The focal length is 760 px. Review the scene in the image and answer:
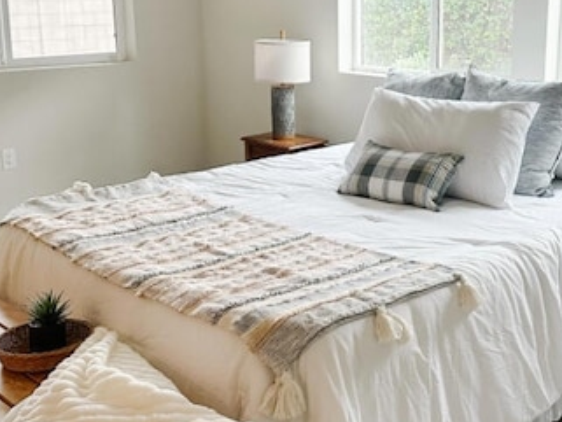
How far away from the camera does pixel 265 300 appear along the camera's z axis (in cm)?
191

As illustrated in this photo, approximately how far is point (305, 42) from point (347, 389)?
289 centimetres

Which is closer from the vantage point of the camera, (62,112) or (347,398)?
(347,398)

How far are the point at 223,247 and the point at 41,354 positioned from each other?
597mm

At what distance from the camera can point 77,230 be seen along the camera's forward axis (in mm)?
2552

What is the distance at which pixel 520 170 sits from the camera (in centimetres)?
282

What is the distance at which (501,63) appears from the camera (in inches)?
143

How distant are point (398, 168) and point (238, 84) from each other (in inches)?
98.8

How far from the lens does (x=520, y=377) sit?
85.4 inches

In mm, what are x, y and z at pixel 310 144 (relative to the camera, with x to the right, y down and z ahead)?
(171, -378, 4280)

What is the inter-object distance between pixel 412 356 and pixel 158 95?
3.64 metres

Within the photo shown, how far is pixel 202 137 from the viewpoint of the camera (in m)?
5.45

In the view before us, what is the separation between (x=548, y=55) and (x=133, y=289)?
2.24 m

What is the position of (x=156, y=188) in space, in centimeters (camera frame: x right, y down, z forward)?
(-48, -9, 306)

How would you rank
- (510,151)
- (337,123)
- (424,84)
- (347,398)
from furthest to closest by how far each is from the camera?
(337,123)
(424,84)
(510,151)
(347,398)

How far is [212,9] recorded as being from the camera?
5125mm

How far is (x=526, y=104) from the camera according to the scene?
2.76 meters

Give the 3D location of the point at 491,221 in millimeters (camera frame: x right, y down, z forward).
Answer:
(709, 36, 2510)

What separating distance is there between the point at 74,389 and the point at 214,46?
12.4 ft

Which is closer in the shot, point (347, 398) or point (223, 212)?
point (347, 398)

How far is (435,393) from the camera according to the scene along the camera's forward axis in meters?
1.94

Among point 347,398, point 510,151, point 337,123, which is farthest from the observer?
point 337,123

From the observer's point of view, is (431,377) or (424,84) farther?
(424,84)
